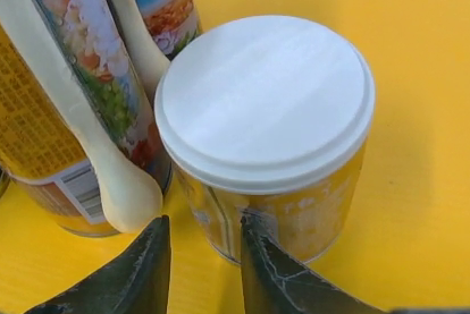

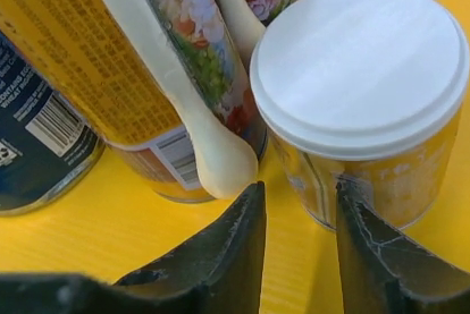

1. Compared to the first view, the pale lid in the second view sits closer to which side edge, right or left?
Right.
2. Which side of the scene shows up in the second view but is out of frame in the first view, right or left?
Left.
